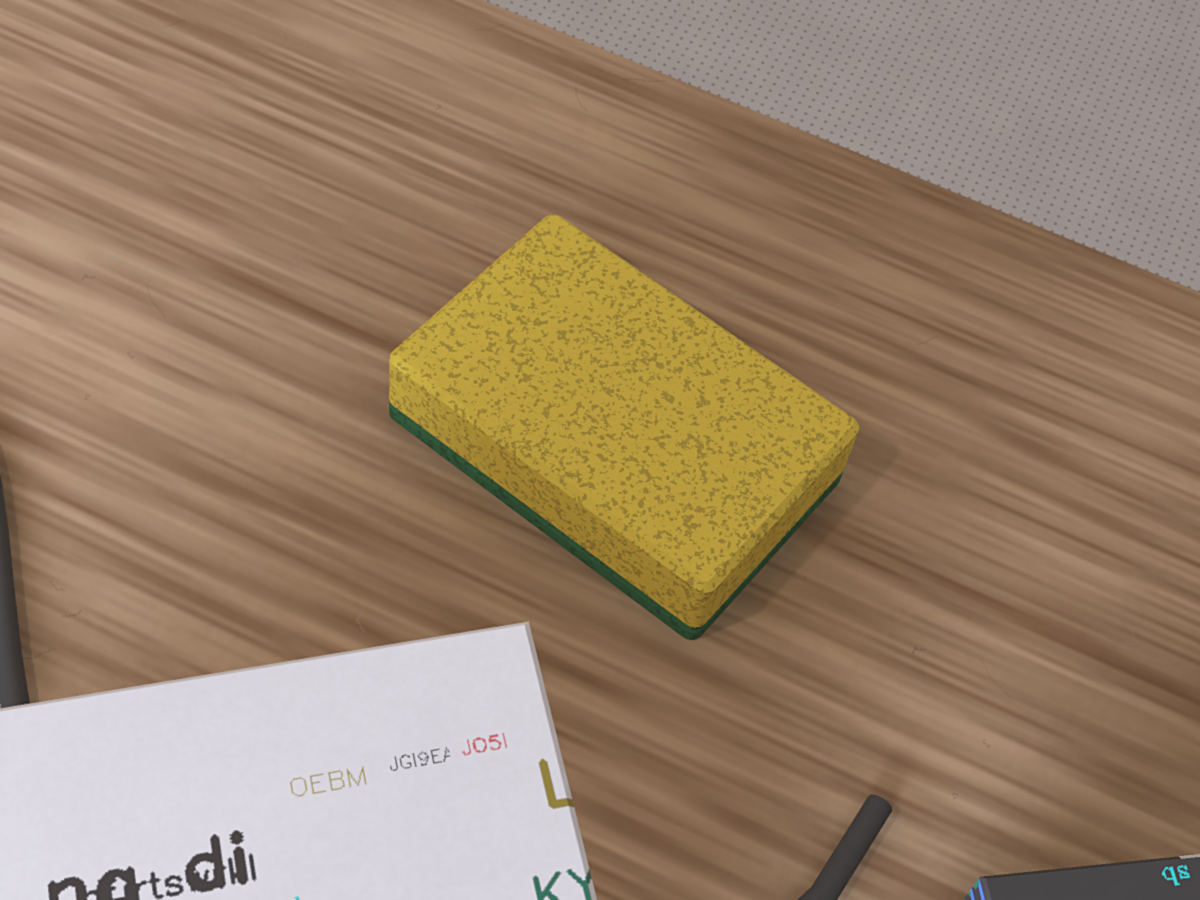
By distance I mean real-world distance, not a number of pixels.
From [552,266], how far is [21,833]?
1.052 feet

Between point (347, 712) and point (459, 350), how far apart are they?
0.903 ft

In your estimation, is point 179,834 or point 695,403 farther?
point 695,403

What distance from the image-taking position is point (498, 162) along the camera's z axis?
0.591 meters

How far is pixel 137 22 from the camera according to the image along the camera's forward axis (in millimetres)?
609

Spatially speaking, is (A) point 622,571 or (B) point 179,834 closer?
(B) point 179,834

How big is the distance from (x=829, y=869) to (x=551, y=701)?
81mm

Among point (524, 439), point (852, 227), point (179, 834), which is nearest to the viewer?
point (179, 834)

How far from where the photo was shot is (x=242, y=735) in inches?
9.62

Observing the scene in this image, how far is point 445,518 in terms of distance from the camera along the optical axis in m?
0.521

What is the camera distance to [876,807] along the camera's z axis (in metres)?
0.479

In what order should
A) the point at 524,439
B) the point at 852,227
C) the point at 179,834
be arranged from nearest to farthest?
the point at 179,834
the point at 524,439
the point at 852,227

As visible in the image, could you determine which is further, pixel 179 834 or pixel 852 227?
pixel 852 227

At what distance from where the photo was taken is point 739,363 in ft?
1.716

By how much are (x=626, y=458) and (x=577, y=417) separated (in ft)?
0.057

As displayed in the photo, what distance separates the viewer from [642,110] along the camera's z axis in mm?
609

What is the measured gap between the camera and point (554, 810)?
9.57 inches

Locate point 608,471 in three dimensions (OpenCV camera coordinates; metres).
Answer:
(0.002, 0.006, 0.500)

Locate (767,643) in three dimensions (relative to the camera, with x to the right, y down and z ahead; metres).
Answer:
(0.044, 0.051, 0.509)

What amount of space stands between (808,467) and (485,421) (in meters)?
0.085

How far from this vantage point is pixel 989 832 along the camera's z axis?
1.595ft

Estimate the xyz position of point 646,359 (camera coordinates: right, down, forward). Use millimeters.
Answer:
(12, -24, 521)

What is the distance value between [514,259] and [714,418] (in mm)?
73
